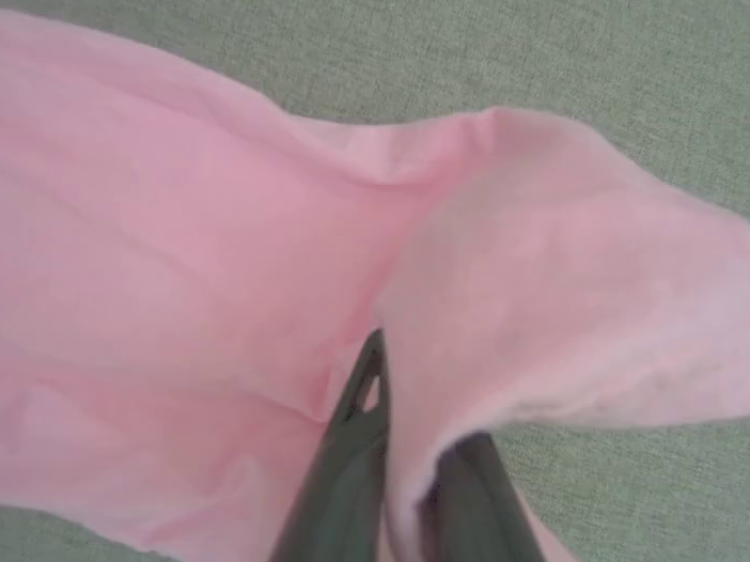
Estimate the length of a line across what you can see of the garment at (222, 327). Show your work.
Physical size ≈ 14.3 cm
Endpoints: (178, 558), (267, 99)
Size in the image = √((267 - 178)² + (558 - 99)²) = 468 px
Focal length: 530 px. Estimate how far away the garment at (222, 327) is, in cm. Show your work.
Depth = focal length · physical size / size in the image = 530 · 14.3 / 468 = 16.2 cm
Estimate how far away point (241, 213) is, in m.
0.17
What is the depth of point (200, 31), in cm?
17.2
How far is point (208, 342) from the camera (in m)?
0.16
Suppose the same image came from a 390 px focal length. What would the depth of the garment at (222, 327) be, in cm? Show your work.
Depth = focal length · physical size / size in the image = 390 · 14.3 / 468 = 11.9 cm
